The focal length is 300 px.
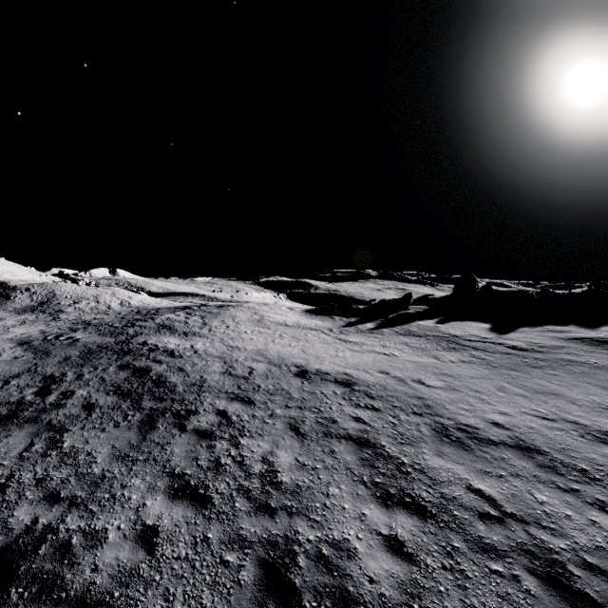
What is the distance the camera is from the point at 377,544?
5.00m

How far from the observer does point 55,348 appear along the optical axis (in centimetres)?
1491

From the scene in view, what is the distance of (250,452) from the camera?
24.2 feet

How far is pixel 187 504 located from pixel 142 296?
41.6 meters

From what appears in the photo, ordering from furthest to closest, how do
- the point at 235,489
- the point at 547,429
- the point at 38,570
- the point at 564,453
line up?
the point at 547,429, the point at 564,453, the point at 235,489, the point at 38,570

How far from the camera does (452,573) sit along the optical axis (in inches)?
179

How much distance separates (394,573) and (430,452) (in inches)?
139

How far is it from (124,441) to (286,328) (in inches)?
630

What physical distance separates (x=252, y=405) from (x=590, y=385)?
46.4 ft

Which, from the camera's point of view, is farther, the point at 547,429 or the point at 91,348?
the point at 91,348

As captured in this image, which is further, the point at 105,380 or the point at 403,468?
the point at 105,380

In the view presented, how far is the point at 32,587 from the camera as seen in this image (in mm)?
4301

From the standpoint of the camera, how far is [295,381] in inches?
471

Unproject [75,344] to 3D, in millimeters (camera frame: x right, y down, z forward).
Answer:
(-11702, 2068, 15570)

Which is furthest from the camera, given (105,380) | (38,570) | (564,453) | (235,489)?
(105,380)

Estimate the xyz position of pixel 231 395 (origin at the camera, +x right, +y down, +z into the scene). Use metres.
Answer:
(-2.49, 3.14, 10.42)

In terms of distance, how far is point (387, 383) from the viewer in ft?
40.4

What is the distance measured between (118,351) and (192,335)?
4.38 m

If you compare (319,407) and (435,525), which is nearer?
(435,525)

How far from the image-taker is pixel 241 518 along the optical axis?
552cm

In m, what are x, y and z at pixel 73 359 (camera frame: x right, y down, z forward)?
(-10.03, 2.42, 13.23)

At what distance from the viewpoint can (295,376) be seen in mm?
12508

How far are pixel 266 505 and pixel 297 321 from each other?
865 inches
